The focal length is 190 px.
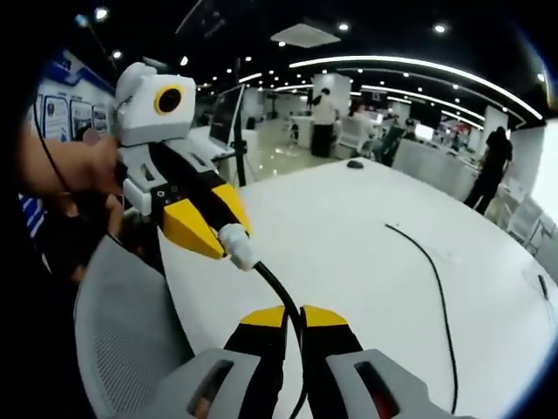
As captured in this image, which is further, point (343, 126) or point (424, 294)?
point (343, 126)

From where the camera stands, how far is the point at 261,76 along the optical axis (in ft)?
15.48

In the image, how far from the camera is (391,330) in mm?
241

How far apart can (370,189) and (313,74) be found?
602.4 cm

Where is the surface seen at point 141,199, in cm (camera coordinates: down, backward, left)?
(-1.2, -9.6, 9.9)

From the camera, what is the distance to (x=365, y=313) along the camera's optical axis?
0.28 meters

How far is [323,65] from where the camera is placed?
13.598 feet

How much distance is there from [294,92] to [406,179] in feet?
19.20

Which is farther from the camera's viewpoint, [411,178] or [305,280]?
[411,178]

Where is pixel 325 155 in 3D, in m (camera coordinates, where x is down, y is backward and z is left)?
(-1.284, -3.669, -0.794)

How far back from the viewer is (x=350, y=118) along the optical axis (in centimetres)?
256.5

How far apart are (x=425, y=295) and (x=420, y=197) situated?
55.7 cm

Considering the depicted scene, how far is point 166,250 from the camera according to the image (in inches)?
15.53

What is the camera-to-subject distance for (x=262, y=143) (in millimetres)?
4540

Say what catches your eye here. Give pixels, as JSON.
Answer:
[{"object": "black cable", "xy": [277, 290]}]

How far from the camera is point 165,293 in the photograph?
297mm

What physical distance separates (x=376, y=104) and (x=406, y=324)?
12.562 feet

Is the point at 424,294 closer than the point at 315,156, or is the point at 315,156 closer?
the point at 424,294
